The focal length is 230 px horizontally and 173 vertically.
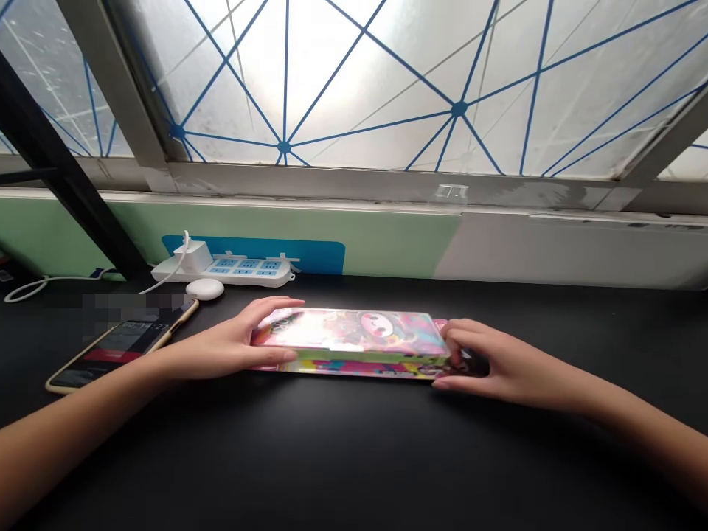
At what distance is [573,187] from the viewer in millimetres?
456

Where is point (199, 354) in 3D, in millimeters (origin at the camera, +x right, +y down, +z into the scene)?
(-140, 106, 196)

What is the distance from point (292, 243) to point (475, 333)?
336 millimetres

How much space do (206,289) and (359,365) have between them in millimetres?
274

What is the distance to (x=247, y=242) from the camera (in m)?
0.425

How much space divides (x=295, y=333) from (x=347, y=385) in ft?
0.308

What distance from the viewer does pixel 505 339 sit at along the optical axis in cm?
26.2

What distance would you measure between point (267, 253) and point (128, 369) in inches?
11.95

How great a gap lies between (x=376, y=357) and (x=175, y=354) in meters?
0.204

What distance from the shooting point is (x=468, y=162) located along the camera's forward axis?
0.416m

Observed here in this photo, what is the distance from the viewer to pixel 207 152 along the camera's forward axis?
14.37 inches

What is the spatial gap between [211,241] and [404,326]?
38.6cm

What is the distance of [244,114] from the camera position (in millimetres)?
333

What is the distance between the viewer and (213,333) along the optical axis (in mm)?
220

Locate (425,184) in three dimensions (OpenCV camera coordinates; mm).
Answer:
(125, -191, 432)

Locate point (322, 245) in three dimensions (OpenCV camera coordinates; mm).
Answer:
(-62, -50, 439)

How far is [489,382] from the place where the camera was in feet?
0.794

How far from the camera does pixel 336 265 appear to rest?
0.468 m
